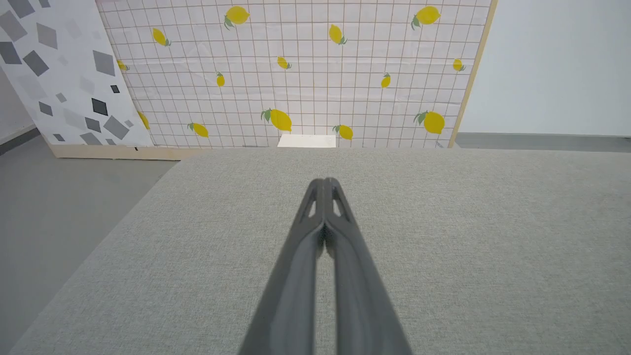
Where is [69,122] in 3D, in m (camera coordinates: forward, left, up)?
(1.016, 1.069, 0.203)

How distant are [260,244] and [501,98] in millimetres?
1210

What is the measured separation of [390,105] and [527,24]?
1.976ft

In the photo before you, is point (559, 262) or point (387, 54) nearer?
point (559, 262)

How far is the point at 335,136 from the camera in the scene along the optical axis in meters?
0.972

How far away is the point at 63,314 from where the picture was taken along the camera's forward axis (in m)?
0.219

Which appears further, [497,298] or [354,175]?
[354,175]

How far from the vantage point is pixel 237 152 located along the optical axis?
469mm

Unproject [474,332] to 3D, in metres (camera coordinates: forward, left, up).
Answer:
(0.192, -0.133, -0.135)

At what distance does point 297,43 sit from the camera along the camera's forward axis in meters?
0.793

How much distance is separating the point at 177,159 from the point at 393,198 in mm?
1055

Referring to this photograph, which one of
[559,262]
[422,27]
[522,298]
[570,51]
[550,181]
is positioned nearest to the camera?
[522,298]

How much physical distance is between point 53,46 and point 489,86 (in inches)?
66.68

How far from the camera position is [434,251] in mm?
254

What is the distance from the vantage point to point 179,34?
79.1 cm

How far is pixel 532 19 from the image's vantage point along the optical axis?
0.851 m

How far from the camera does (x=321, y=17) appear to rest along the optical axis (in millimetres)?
750

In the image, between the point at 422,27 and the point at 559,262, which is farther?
the point at 422,27

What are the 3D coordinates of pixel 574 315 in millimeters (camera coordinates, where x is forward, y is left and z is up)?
(196, -229, -129)

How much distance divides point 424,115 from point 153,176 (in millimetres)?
1143

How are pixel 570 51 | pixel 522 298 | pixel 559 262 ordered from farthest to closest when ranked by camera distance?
1. pixel 570 51
2. pixel 559 262
3. pixel 522 298

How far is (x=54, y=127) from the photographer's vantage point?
1.038 metres

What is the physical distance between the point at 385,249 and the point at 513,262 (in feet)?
0.424
